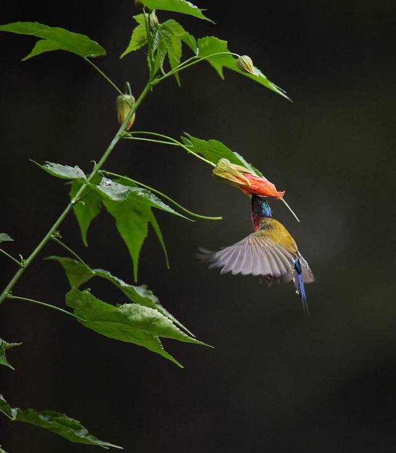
> hey which is further back, the green leaf near x=128, y=289 or the hovering bird
a: the green leaf
b: the hovering bird
b
